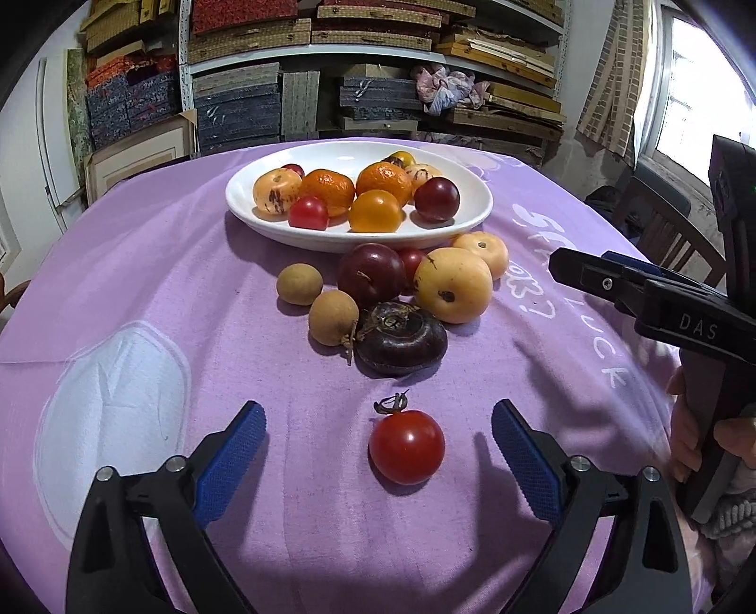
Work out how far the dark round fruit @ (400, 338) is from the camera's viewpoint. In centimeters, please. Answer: 13.9 cm
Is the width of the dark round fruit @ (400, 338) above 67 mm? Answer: no
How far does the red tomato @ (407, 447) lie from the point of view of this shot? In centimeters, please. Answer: 10.1 cm
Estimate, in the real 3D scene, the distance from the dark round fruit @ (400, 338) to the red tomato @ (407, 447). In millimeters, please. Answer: 54 mm
